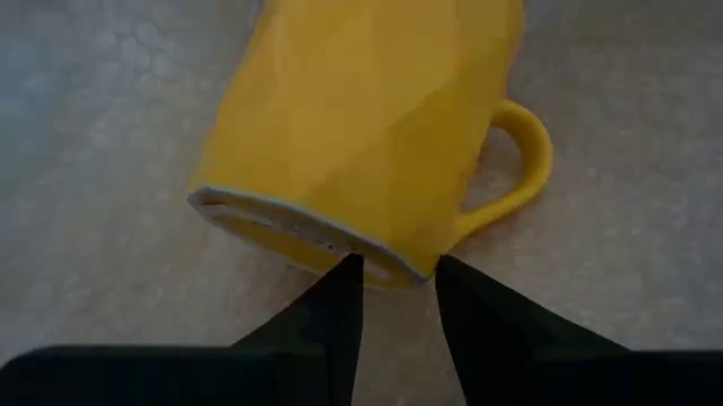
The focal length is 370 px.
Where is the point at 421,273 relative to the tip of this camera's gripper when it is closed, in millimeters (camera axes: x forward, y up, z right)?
(3, -2, 8)

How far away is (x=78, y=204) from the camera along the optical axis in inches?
7.28

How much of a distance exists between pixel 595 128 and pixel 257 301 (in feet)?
0.586

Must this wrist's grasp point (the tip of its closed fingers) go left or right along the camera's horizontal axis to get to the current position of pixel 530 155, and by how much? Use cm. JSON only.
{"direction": "right", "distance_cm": 6.0}

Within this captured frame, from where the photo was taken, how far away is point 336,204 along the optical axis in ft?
0.301

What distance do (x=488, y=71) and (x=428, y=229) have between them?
53 mm

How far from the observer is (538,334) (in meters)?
0.061

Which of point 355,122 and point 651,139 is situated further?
point 651,139

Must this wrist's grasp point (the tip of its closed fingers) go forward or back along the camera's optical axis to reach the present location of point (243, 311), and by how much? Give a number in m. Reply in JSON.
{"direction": "forward", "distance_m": 0.040}

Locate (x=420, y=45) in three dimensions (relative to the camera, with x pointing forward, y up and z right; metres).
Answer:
(0.102, 0.045, 0.016)

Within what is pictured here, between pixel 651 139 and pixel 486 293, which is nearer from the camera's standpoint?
pixel 486 293

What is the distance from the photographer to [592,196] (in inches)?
6.44

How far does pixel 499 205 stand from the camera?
14.3 centimetres

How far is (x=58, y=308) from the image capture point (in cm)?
15.7

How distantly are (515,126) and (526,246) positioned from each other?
0.164 ft

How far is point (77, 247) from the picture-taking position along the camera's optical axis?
172 mm

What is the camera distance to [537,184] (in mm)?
148

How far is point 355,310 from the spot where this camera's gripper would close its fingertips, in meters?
0.030

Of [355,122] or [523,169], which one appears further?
[523,169]

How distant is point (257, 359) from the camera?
34 millimetres

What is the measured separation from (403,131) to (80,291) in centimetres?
16.0

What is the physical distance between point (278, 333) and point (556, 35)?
0.218 meters

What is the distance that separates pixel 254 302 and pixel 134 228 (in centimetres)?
7.6

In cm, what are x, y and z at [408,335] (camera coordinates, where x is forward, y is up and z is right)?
(14.0, -5.0, 1.7)

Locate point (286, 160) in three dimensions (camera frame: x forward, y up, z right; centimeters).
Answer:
(9.0, 1.1, -1.9)
